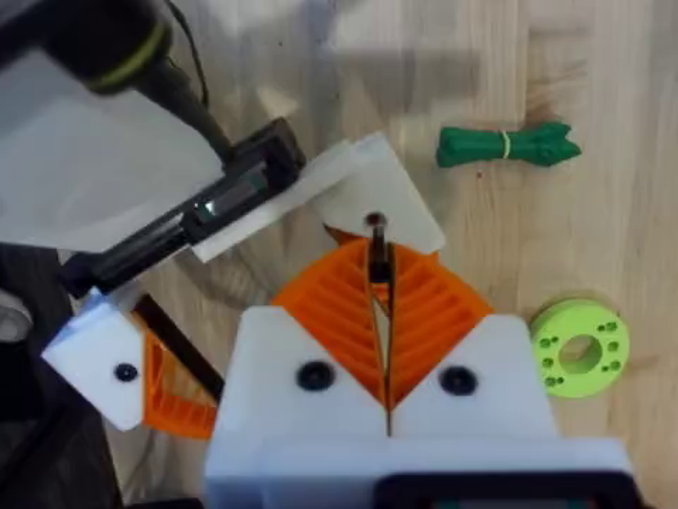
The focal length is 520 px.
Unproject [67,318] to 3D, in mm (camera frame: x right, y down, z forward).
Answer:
(-685, 162, 1367)

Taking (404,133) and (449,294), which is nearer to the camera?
(449,294)

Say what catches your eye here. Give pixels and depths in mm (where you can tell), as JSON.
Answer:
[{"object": "vegetable", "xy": [506, 144], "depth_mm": 358}, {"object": "thin dark screw", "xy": [376, 225]}]

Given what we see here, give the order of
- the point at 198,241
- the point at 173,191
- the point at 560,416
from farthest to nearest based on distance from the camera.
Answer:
the point at 560,416, the point at 198,241, the point at 173,191

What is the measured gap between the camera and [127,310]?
23.6cm

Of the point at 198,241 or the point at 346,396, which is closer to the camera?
the point at 346,396

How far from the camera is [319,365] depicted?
0.469ft

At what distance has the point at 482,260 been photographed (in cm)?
41.4

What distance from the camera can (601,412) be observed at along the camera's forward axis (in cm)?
46.5

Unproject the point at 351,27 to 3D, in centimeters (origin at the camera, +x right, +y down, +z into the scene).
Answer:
(0.9, -15.8, 35.7)

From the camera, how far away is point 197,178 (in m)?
0.183

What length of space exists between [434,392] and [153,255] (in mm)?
129

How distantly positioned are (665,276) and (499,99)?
0.214 meters

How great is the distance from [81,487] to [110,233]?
1.726 metres

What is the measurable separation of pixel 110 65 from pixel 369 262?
4.08 inches

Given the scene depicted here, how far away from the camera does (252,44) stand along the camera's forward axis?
360 millimetres

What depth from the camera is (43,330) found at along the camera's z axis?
1374mm

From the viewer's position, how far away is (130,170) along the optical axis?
0.155m
